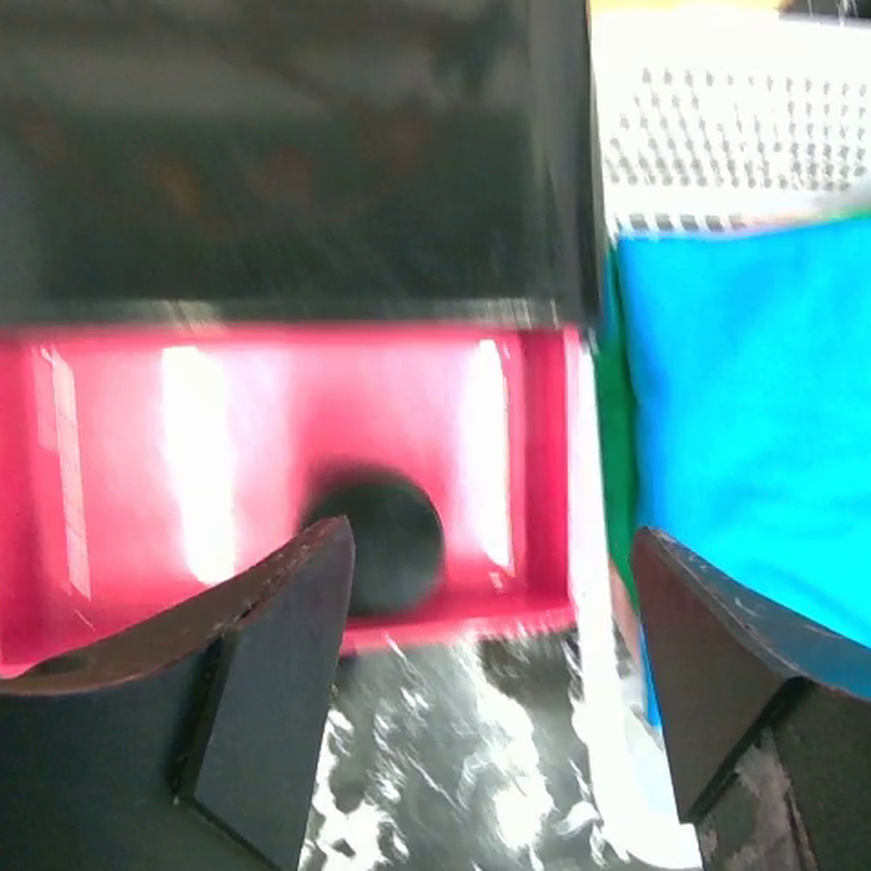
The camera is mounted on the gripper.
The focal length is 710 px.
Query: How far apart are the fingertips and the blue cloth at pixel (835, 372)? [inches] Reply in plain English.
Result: Distance from the fingertips to the blue cloth at pixel (835, 372): 9.1 inches.
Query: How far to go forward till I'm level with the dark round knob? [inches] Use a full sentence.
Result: Along where the gripper points, the separation between its tips and the dark round knob is 1.1 inches.
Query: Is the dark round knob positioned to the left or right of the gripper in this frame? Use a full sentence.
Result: The dark round knob is positioned to the gripper's left.
